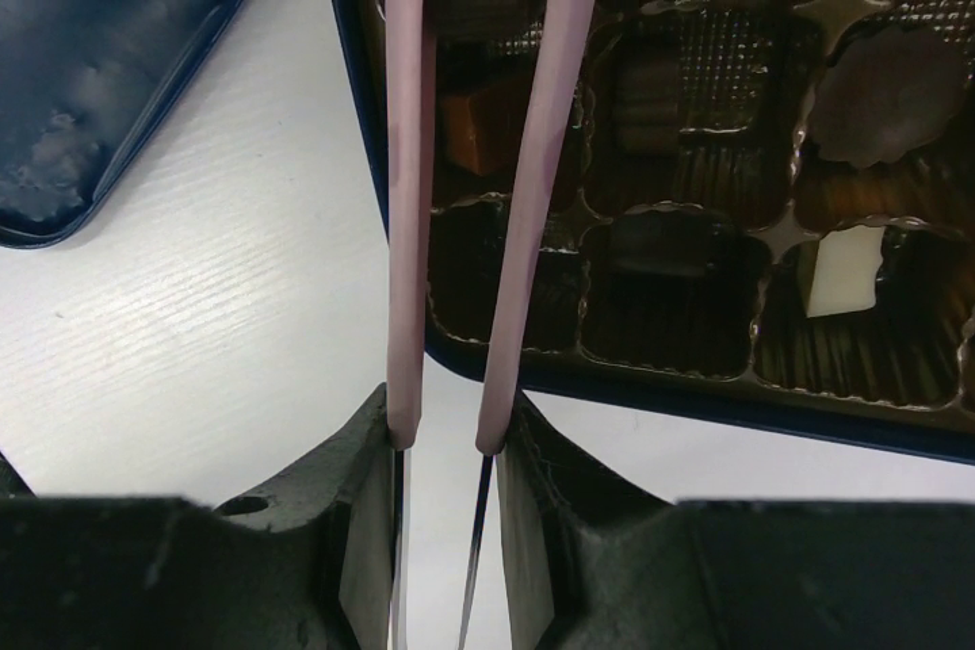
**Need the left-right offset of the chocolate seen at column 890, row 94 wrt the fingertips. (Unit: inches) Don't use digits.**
right: four inches

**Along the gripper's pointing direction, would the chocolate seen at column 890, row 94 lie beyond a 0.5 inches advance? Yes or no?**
yes

